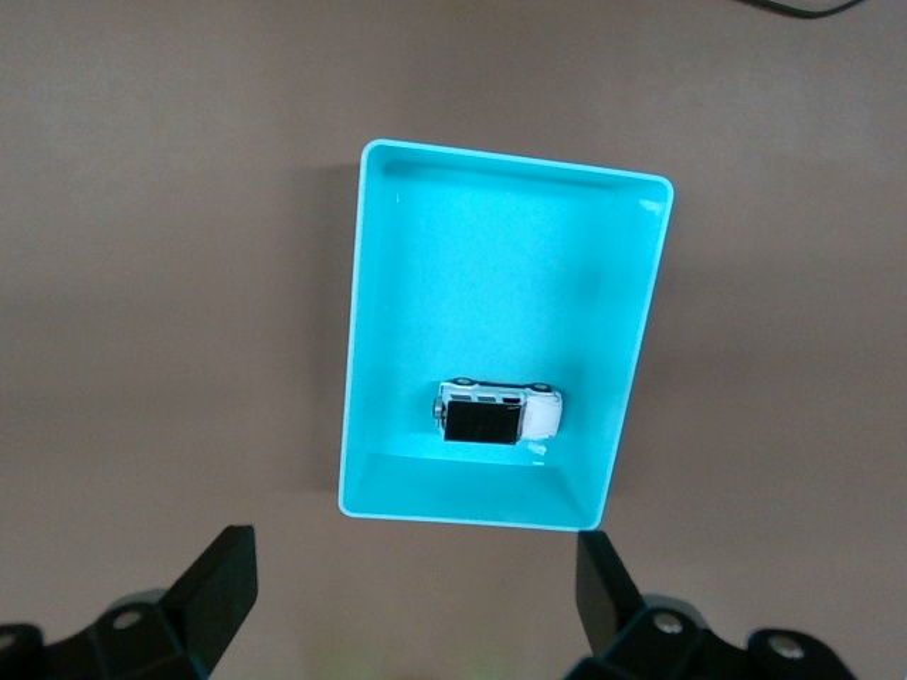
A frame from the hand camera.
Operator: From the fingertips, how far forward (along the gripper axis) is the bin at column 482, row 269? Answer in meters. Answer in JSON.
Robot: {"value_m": 0.339}
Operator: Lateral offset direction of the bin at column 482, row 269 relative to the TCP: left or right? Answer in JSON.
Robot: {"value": "right"}
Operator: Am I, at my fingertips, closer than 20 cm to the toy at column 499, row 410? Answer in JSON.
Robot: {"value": false}
